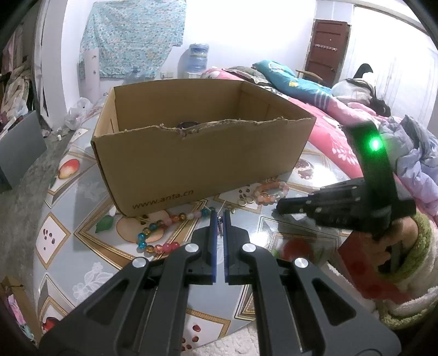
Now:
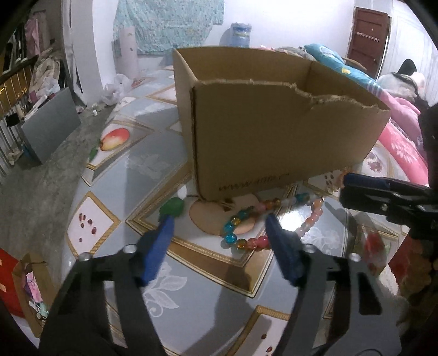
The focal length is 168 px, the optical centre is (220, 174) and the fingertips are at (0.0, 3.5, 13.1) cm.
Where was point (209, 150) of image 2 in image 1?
[114, 180]
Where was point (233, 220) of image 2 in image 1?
[144, 231]
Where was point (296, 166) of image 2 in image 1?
[201, 184]
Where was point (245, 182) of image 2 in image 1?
[152, 201]
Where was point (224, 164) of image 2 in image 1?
[128, 189]
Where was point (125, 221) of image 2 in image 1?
[74, 233]
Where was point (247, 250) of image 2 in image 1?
[156, 254]
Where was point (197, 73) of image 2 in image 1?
[123, 112]
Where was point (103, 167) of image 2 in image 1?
[59, 192]
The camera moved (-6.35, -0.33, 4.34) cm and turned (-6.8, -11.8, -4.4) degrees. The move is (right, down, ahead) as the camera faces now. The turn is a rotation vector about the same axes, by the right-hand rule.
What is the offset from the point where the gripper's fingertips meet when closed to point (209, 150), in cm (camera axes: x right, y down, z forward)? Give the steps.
Match in image 1: (114, 180)
Lens distortion: too large to triangulate
Estimated depth ≈ 11.1 cm
Right of the camera = (x - centre x) × depth / focal length = (209 - 220) × 11.1 / 168 = -0.7 cm
Down from the camera = (y - centre y) × depth / focal length = (150 - 174) × 11.1 / 168 = -1.6 cm
Offset = (right, down, depth) - fingertips = (-0.7, -1.6, 11.1) - (0.0, 3.5, 13.1) = (-0.7, -5.1, -2.0) cm
Between the fingers? no
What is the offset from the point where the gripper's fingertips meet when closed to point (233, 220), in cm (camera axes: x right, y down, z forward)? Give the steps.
Match in image 1: (144, 231)
Lens distortion: too large to triangulate
Estimated depth ≈ 14.5 cm
Right of the camera = (x - centre x) × depth / focal length = (233 - 220) × 14.5 / 168 = 1.1 cm
Down from the camera = (y - centre y) × depth / focal length = (220 - 174) × 14.5 / 168 = 4.0 cm
Offset = (right, down, depth) - fingertips = (1.1, 4.0, 14.5) - (0.0, 3.5, 13.1) = (1.1, 0.5, 1.4) cm
Between the fingers? maybe
